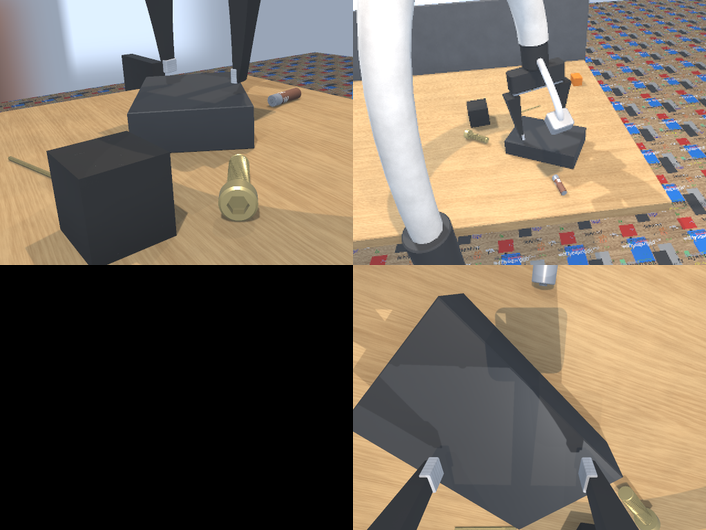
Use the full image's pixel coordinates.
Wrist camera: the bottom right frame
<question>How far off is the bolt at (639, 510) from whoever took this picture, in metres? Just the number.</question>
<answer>0.211</answer>
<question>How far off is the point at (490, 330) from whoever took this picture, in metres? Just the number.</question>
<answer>0.125</answer>
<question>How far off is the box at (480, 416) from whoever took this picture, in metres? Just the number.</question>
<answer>0.129</answer>
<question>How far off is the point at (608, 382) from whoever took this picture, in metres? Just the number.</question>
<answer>0.160</answer>
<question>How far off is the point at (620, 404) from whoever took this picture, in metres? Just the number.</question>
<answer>0.170</answer>
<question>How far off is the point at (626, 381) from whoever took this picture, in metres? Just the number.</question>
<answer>0.159</answer>
